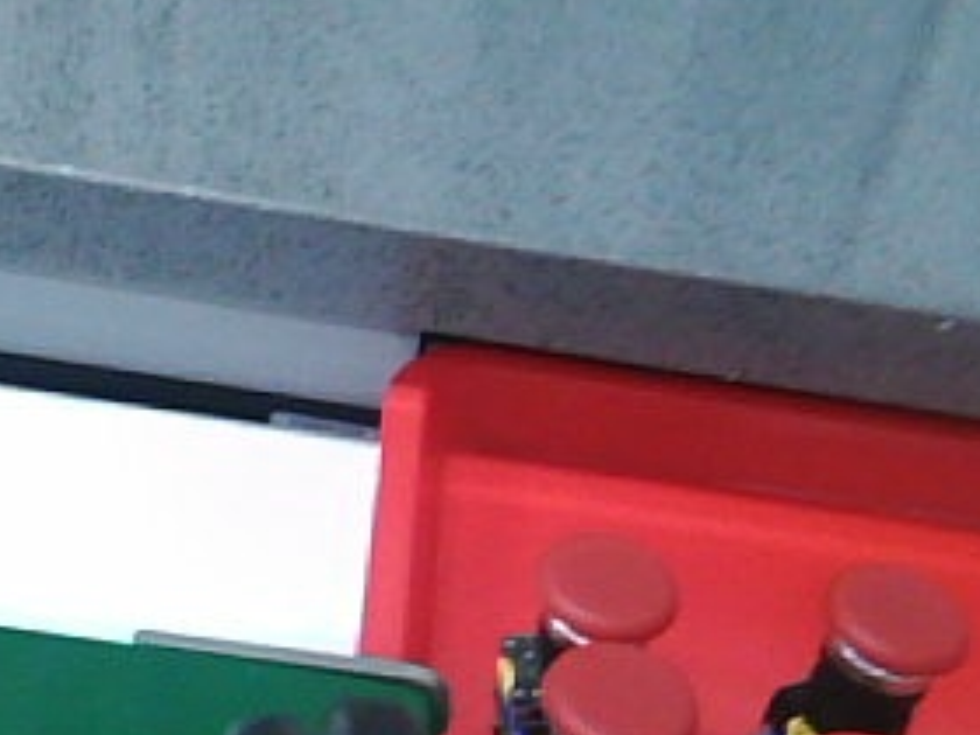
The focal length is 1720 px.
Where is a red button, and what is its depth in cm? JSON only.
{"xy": [617, 698], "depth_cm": 42.0}
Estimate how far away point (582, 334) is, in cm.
56.2
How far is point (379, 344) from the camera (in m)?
0.592
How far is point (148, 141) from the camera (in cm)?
56.7
